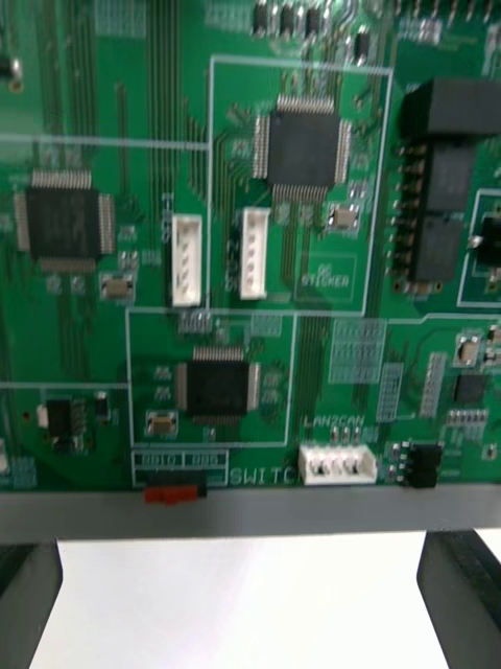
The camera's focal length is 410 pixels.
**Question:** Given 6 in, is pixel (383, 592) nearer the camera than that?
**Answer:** No

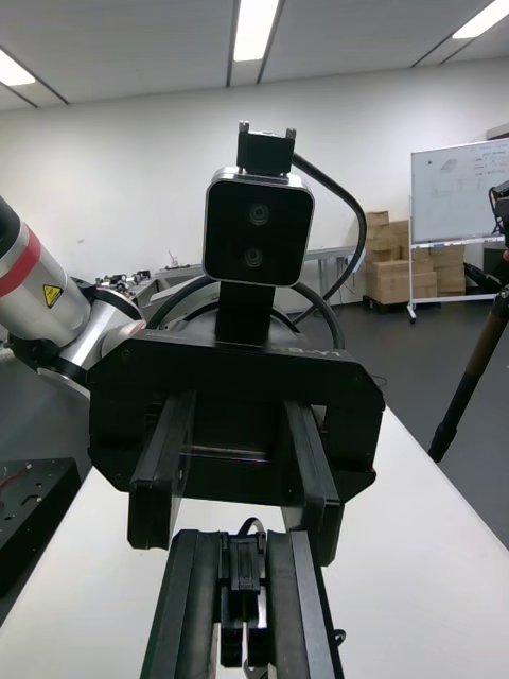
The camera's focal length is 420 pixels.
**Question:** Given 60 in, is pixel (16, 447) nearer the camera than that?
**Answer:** No

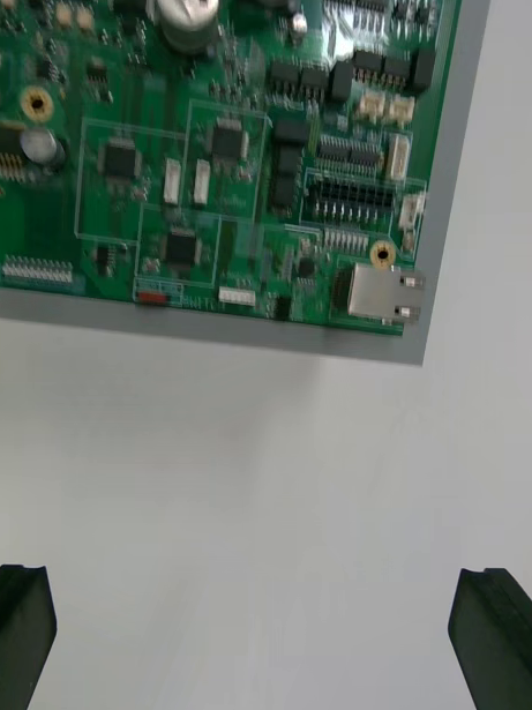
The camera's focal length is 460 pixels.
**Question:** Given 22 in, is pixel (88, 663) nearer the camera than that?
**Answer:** Yes

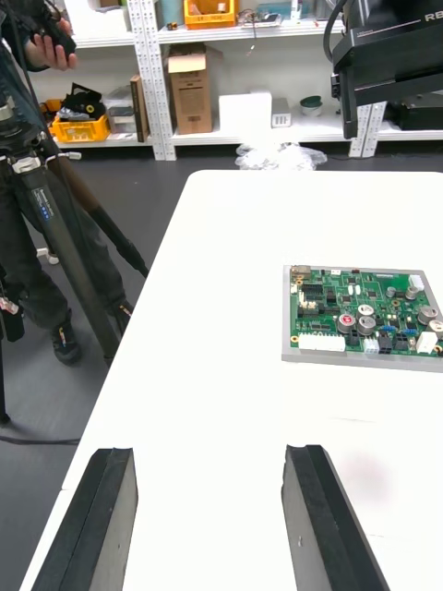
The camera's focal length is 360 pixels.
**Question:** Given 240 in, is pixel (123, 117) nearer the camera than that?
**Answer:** Yes

